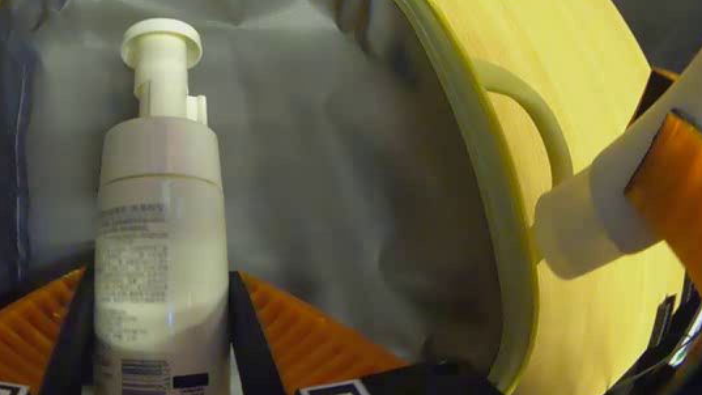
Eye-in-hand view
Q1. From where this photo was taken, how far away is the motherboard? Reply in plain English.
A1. I can't spot any motherboard.

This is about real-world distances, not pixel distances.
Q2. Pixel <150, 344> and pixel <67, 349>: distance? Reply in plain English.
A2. Looks like 2.7 cm.

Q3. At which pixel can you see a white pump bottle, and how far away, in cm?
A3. <158, 221>, 12.1 cm

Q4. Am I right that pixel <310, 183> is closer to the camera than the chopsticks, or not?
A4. I don't see any chopsticks in this image.

